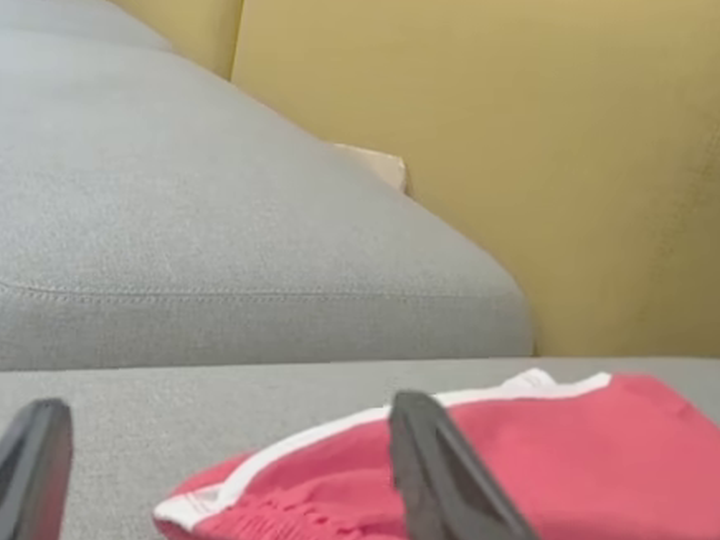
### What's the range from the camera to the surface at [451, 123]? Round it. Don't use digits.
forty-one inches

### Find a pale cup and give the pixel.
no pale cup in this image

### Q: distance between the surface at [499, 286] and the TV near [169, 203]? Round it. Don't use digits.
no TV visible

### What's the range from the camera to the yellow backrest near [588, 99]? Round it. Don't use digits.
thirty-four inches

